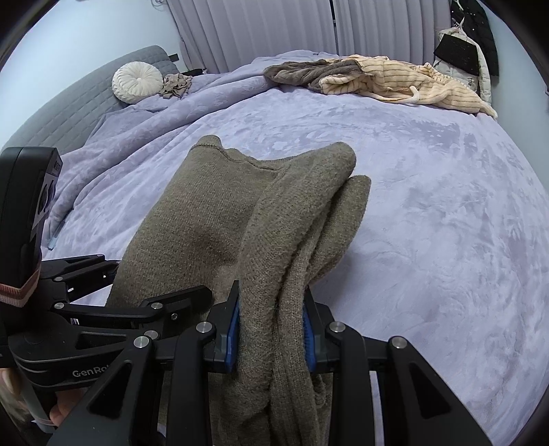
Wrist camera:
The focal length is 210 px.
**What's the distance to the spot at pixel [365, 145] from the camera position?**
31.9 centimeters.

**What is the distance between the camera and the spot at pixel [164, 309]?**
10.0 centimeters.

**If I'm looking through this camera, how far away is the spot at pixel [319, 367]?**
6.2 centimeters.

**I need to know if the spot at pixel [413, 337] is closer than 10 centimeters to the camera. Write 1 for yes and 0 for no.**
0

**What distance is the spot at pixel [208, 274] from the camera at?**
14.3 centimeters.

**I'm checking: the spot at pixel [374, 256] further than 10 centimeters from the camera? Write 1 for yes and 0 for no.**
1

